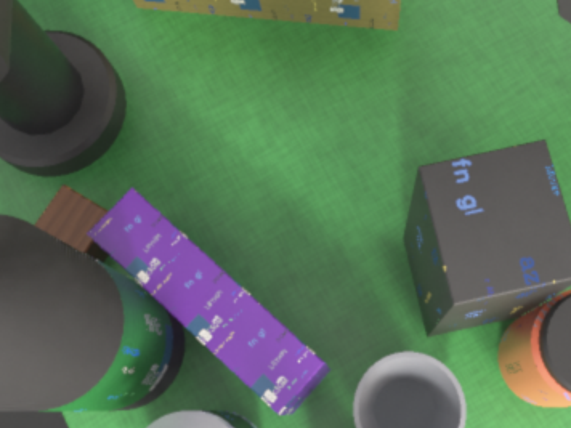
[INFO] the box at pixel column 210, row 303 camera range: 0.511 m
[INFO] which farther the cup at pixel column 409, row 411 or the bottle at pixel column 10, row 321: the cup
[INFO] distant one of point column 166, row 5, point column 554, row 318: point column 166, row 5
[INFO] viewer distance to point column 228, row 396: 0.588 m
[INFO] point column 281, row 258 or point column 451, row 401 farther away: point column 281, row 258
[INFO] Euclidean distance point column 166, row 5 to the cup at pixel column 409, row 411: 0.364 m
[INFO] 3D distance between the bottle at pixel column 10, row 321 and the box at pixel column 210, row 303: 0.178 m
